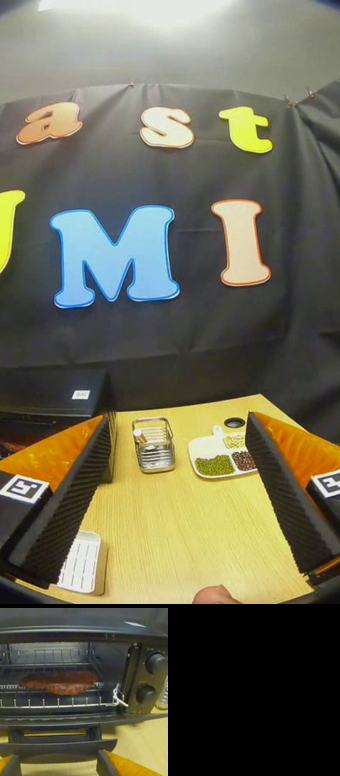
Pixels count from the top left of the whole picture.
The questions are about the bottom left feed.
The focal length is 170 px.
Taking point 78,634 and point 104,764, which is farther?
point 78,634

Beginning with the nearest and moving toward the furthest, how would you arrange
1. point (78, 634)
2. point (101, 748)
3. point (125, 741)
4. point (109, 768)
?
1. point (109, 768)
2. point (101, 748)
3. point (78, 634)
4. point (125, 741)

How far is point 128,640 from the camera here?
0.236 meters

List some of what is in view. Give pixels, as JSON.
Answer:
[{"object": "wire rack", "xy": [47, 699]}, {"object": "electric oven", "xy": [61, 673]}]

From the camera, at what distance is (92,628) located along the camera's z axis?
0.744 feet

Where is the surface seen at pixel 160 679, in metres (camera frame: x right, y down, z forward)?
(0.141, -0.023, 0.288)

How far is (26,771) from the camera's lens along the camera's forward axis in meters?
0.232

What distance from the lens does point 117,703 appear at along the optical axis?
314mm

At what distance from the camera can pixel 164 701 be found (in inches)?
15.38

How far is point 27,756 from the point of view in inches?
5.63

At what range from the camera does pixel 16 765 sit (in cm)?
12.6

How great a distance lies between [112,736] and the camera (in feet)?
1.052

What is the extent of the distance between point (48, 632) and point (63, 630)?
2.0 cm

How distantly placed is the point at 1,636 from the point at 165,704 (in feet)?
1.289

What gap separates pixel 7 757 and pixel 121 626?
0.894 feet

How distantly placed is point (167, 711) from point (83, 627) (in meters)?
0.323

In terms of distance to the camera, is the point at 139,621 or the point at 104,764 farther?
the point at 139,621

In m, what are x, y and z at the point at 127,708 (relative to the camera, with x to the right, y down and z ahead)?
(0.084, 0.036, 0.314)
